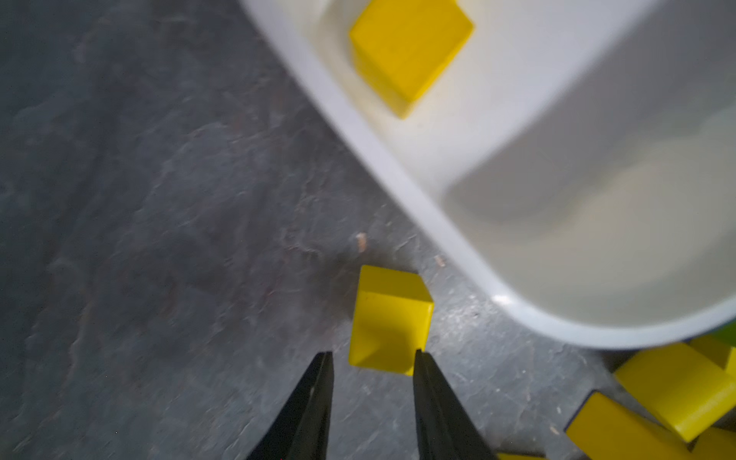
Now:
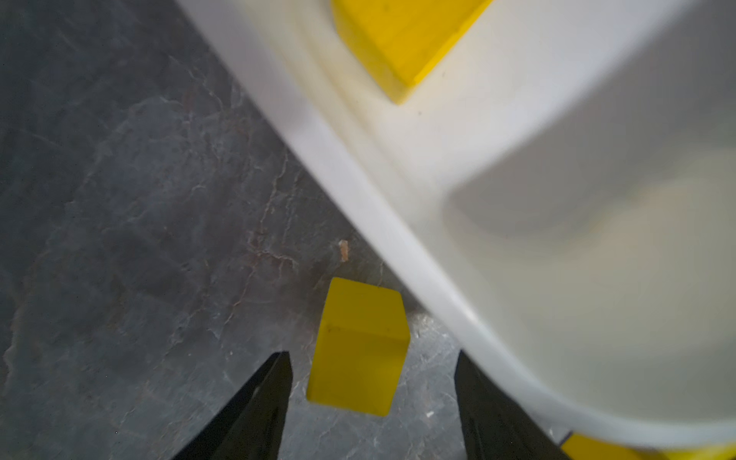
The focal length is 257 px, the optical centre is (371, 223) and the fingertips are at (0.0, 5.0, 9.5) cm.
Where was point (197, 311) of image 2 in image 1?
[237, 301]
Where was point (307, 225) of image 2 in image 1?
[330, 222]
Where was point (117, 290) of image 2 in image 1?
[170, 285]
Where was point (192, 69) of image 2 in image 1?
[241, 101]
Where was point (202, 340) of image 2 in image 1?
[239, 328]
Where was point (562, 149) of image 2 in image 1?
[540, 146]
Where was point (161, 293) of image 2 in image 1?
[207, 286]
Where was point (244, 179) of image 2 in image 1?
[279, 185]
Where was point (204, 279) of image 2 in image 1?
[244, 272]
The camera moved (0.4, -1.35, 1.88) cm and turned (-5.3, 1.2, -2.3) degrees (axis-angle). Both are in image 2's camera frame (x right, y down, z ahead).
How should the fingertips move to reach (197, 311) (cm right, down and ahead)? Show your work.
In image 1: (237, 301)
Lens distortion: small
With the camera's turn undone = (237, 301) rotated by (5.3, -1.2, 2.3) degrees = (231, 271)
Shift in y = 271 - 311 = -40 px
Pixels from centre = 271 - 223 = 48 px
Depth = (focal length * move down - pixels from centre * move ahead) / shift = (257 * (-1.35) - 48 * 1.88) / (-40) = (-346.95 - 90.24) / (-40) = -437.19 / (-40) = 10.9 cm
Right of the camera: about -7.4 cm
Down from the camera: about 3.5 cm
From the fingertips = (right, down, depth) - fingertips = (-7.4, 3.5, 10.9) - (0.0, 5.0, 9.5) = (-7.4, -1.5, 1.4) cm
Would the fingertips close on that exact spot? no
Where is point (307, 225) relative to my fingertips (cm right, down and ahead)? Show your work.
In image 1: (330, 222)
Lens distortion: small
With the camera's turn undone = (330, 222) rotated by (5.3, -1.2, 2.3) degrees = (325, 196)
Shift in y = 196 - 225 = -29 px
Pixels from centre = 196 - 223 = -27 px
Depth = (focal length * move down - pixels from centre * move ahead) / shift = (257 * (-1.35) - (-27) * 1.88) / (-29) = (-346.95 - (-50.76)) / (-29) = -296.19 / (-29) = 10.2 cm
Right of the camera = (x - centre x) * depth / focal length = (307 - 371) * 10.2 / 257 = -2.5 cm
Down from the camera = (y - centre y) * depth / focal length = (225 - 223) * 10.2 / 257 = 0.1 cm
From the fingertips = (right, down, depth) - fingertips = (-2.5, 0.1, 10.2) - (0.0, 5.0, 9.5) = (-2.5, -4.9, 0.7) cm
Would the fingertips close on that exact spot? no
